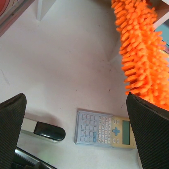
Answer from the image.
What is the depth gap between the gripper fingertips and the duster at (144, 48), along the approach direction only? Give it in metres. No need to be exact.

0.14m.

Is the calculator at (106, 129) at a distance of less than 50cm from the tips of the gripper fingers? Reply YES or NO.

YES.

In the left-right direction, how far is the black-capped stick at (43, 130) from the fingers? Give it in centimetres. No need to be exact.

Left: 7cm.

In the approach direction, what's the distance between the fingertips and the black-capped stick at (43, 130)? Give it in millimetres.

46mm.

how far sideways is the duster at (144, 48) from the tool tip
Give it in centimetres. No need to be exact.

Right: 12cm.

